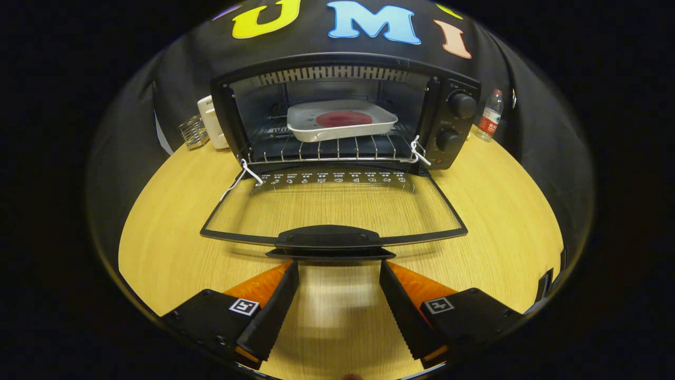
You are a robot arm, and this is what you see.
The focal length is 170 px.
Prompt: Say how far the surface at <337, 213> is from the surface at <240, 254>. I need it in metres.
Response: I'd say 0.135 m.

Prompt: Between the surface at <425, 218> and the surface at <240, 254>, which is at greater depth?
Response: Farther: the surface at <425, 218>

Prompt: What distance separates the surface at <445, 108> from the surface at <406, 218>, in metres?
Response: Roughly 0.168 m.

